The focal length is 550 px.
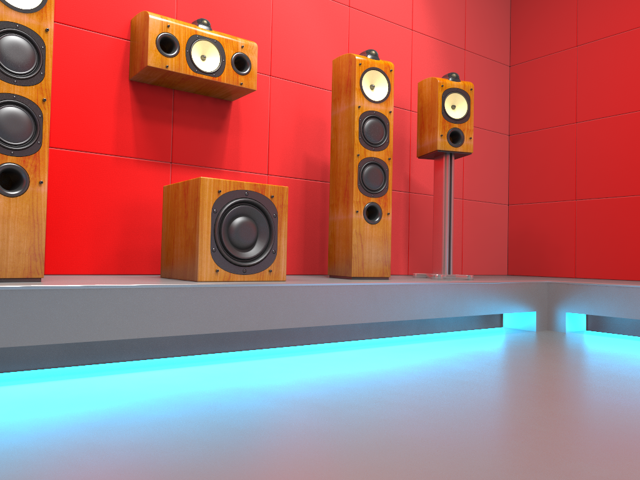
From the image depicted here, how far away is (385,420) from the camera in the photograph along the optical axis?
117 cm

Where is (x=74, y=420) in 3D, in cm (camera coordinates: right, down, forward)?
(-50, 37, 112)

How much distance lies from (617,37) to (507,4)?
887 mm

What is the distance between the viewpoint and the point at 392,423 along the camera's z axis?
3.78ft

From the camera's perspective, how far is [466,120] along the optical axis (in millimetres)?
2807

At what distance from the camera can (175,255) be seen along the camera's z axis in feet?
6.71

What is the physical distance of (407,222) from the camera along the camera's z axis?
335cm

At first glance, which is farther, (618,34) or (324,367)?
(618,34)

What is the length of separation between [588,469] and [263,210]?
1.39m

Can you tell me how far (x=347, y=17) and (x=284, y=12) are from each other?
43 cm

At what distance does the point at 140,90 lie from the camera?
2.39 m

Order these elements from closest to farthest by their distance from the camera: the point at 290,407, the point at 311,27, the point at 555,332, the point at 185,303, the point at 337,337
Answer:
the point at 290,407, the point at 185,303, the point at 337,337, the point at 555,332, the point at 311,27

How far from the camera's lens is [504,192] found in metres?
3.93

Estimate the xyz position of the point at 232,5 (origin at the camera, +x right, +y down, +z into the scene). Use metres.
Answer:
(-0.42, -1.12, 2.66)

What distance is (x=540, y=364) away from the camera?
1862 millimetres

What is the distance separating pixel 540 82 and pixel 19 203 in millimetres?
3364

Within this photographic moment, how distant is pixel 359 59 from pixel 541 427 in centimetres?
180

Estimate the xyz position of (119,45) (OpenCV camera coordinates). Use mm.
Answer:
(-848, -822, 2340)

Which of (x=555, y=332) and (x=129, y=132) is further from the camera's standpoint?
(x=555, y=332)

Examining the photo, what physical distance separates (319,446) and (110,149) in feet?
5.73

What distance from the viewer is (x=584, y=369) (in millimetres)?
1801

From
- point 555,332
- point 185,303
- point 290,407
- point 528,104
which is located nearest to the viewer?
point 290,407

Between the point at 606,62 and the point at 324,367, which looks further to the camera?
the point at 606,62
